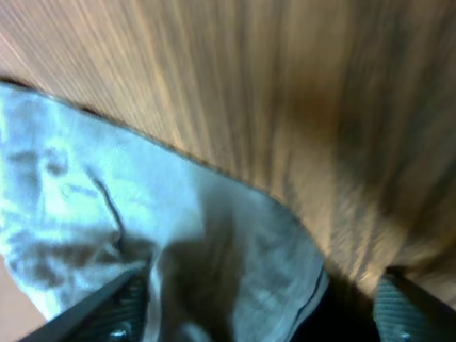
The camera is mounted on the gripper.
Euclidean distance to the grey hem at (x=233, y=260) from fingertips: 0.019 m
